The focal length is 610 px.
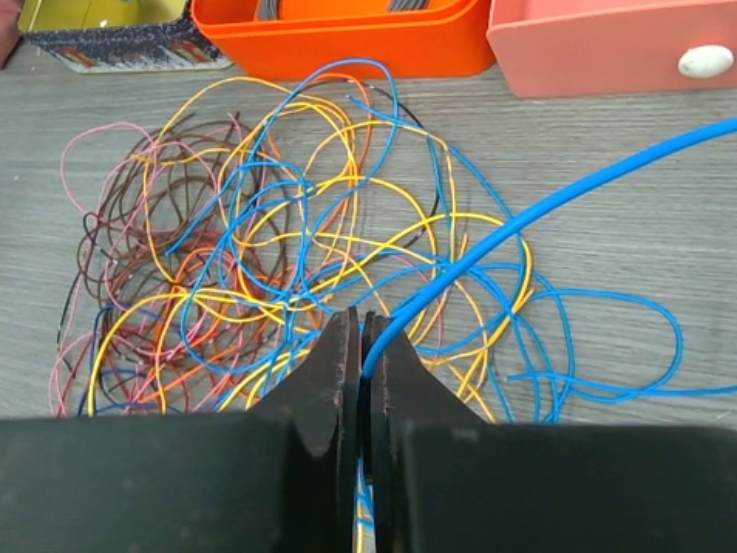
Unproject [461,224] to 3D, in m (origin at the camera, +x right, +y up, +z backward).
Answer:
(0.050, 0.028, -0.323)

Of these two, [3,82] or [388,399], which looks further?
[3,82]

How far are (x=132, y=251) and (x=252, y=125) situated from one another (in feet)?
0.389

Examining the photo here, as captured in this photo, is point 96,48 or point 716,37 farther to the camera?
point 96,48

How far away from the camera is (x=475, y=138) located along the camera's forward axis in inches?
13.10

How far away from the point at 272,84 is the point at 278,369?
7.26 inches

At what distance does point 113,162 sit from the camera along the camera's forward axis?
1.461 ft

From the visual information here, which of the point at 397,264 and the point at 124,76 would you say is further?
the point at 124,76

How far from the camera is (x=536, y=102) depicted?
1.059 feet

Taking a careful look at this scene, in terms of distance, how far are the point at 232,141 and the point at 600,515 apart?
0.398 meters

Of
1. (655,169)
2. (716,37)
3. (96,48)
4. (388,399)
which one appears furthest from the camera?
(96,48)

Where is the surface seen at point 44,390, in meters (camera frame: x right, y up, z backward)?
(-0.223, -0.078, -0.419)

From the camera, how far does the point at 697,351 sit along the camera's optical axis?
0.867ft

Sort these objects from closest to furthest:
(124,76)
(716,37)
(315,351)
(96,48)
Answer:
1. (315,351)
2. (716,37)
3. (96,48)
4. (124,76)

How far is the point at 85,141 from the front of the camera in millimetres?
464

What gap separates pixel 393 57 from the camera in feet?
1.111

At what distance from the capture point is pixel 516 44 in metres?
0.275

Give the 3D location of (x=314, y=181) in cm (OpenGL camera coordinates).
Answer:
(-3.3, 5.8, -36.7)

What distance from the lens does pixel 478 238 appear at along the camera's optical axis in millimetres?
317

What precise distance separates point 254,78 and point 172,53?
6.2cm

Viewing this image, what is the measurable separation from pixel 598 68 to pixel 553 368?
0.478ft

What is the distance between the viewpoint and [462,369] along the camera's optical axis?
11.96 inches

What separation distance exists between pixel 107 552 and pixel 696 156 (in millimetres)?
313
